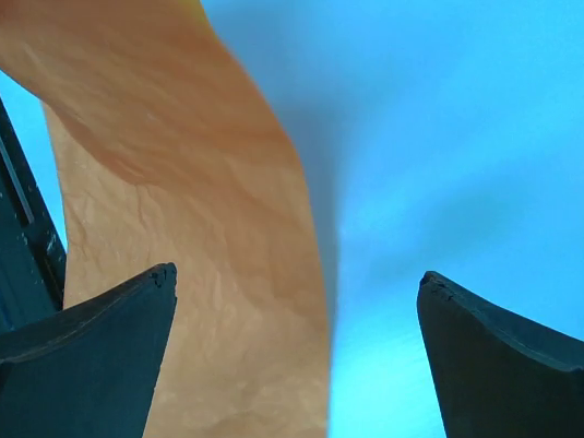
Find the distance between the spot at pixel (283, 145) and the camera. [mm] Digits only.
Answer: 371
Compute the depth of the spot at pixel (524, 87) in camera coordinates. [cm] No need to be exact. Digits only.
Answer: 32
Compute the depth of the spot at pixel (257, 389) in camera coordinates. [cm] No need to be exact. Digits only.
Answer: 37
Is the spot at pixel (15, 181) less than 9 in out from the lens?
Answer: No
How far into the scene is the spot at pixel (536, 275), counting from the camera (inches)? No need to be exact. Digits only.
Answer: 12
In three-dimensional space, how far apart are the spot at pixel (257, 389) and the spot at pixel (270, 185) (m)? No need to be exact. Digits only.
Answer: 0.18
